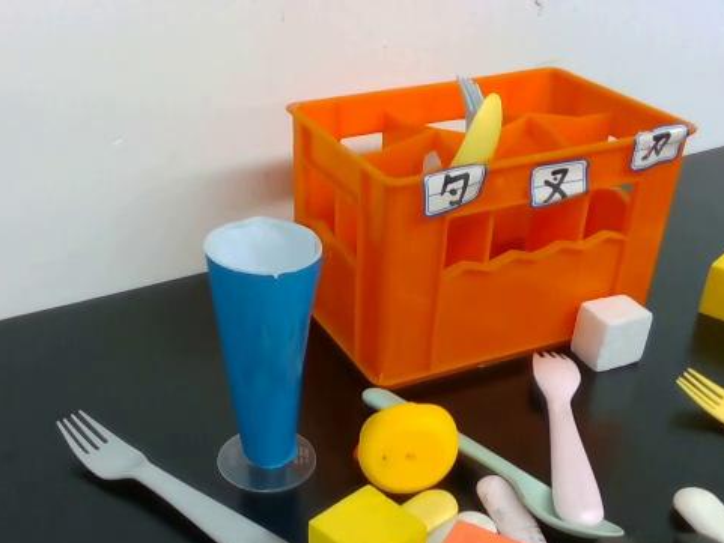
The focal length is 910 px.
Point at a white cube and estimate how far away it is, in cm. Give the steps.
Location: (614, 324)
Opposite edges: (603, 370), (620, 296)
Span in the image = sqrt((620 - 603)**2 + (370 - 296)**2) = 76 px
True span ~ 4.8 cm
Depth = focal length * true span / span in the image = 910 * 4.8 / 76 = 57.5 cm
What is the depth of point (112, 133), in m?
0.569
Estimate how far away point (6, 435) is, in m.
0.499
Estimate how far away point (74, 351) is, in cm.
57.0
